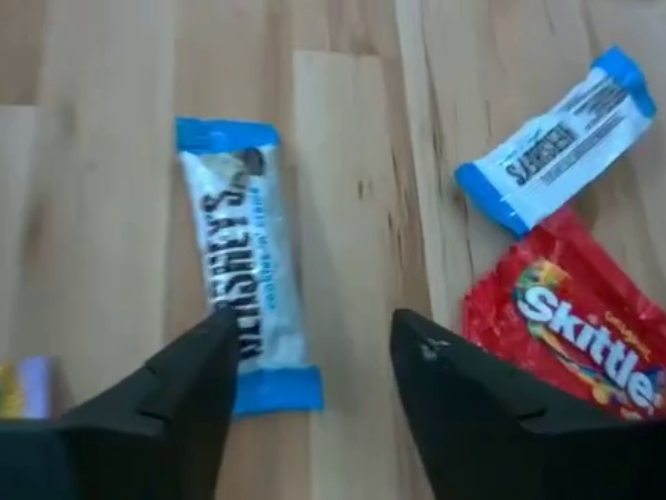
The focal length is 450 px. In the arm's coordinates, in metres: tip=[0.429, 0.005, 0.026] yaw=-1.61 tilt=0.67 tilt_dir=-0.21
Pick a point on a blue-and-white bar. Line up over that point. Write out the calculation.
Blue-and-white bar: pixel (246, 271)
Going straight down, the gripper lands at: (305, 342)
Offset right in the image ~ -0.017 m
Offset up in the image ~ 0.019 m
Image right, in the arm's axes = (cos(yaw), sin(yaw)) = (cos(-1.61), sin(-1.61)) = (-0.039, -0.999)
Image up, in the arm's axes = (-sin(yaw), cos(yaw)) = (0.999, -0.039)
Move = offset right * image right + offset up * image up = -0.017 * (-0.039, -0.999) + 0.019 * (0.999, -0.039) = (0.020, 0.016) m
New position = tip + move = (0.429, 0.005) + (0.020, 0.016) = (0.449, 0.021) m
Length of the move = sqrt(0.020**2 + 0.016**2) = 0.026 m
Lined up before moving (within 0.02 m)? 0.026 >= 0.02, so no
